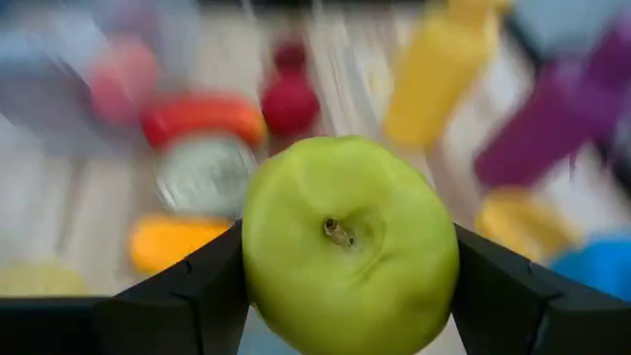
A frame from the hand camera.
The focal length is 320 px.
Depth reading at the surface at (456, 281), in centimeters? A rough figure will do. Just the number.

9

Depth reading at the surface at (207, 169), in centimeters? A rough figure will do. Just the number.

29

Depth reading at the surface at (262, 338), in centimeters? A rough figure will do. Just the number.

23

Depth reading at the surface at (501, 279), in centimeters? A rough figure will do. Just the number.

7

